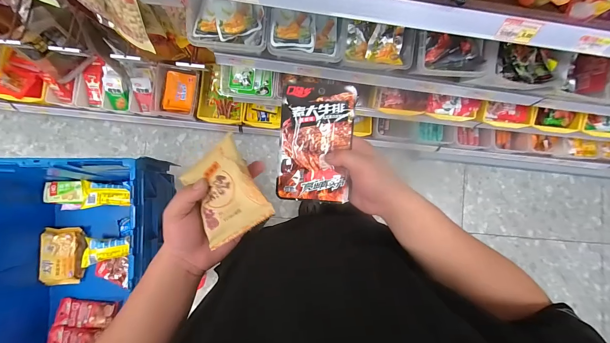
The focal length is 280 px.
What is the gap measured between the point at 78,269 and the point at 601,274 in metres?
2.34

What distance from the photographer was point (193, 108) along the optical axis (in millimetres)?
1107

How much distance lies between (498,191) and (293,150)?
4.901 feet

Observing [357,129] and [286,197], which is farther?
[357,129]

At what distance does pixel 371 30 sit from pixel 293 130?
39.0 cm

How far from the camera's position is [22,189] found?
0.72 m

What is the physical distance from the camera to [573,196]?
59.87 inches

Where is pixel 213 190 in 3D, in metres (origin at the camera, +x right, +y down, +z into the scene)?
(-0.101, 0.021, 0.310)

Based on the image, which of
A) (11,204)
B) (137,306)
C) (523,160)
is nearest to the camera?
(137,306)

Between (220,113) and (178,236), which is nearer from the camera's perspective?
(178,236)

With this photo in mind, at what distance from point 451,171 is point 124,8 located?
144.7 cm

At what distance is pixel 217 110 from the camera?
3.903ft

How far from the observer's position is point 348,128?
14.77 inches

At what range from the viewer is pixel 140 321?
30.5 cm

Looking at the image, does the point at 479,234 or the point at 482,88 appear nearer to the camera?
the point at 482,88

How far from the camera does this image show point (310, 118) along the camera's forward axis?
372 mm

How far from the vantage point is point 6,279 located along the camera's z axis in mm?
691

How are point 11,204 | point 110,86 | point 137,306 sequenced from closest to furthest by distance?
1. point 137,306
2. point 11,204
3. point 110,86

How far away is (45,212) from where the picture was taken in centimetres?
78.6

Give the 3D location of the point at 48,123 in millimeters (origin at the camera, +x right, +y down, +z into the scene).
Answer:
(-1178, -218, 1290)

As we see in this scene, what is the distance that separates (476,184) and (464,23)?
3.828 ft

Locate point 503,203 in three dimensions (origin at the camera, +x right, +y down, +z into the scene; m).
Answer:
(1.027, 0.167, 1.454)

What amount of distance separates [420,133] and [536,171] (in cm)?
74.7
